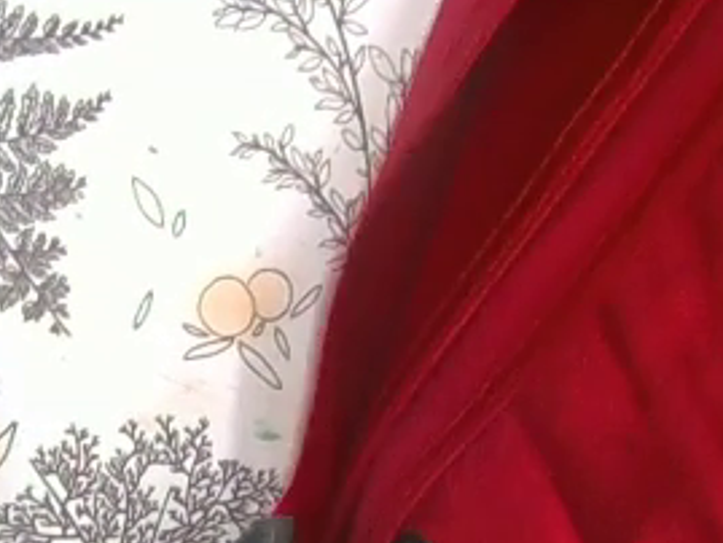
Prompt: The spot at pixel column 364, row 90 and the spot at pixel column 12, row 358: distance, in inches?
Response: In the real scene, the spot at pixel column 364, row 90 and the spot at pixel column 12, row 358 are separated by 3.0 in, point to point.

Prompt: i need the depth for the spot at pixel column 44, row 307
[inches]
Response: The spot at pixel column 44, row 307 appears at a camera distance of 6.9 in.

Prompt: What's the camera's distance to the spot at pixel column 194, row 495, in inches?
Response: From the look of it, the spot at pixel column 194, row 495 is 7.0 in from the camera.

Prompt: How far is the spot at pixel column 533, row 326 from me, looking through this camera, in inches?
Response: The spot at pixel column 533, row 326 lies at roughly 7.1 in from the camera.

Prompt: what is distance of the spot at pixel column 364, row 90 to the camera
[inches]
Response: From where the picture was taken, the spot at pixel column 364, row 90 is about 7.4 in away.

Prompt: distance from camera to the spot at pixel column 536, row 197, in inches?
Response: In this image, the depth of the spot at pixel column 536, row 197 is roughly 7.0 in.

